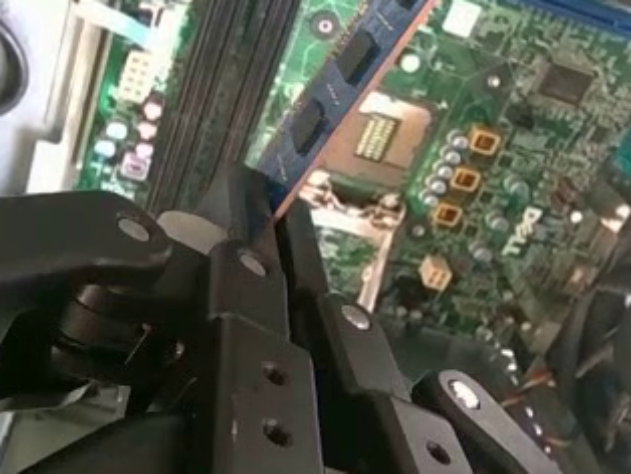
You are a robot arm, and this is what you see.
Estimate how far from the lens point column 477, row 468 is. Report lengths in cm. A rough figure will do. It's 11 cm away.
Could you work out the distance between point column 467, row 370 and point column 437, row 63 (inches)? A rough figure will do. Looks like 6 in.
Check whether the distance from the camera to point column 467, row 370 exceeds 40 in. no
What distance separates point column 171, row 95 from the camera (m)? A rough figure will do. Roughly 0.32 m.
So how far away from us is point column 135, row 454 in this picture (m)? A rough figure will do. It's about 0.08 m away.
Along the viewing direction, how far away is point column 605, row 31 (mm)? Roughly 333 mm.
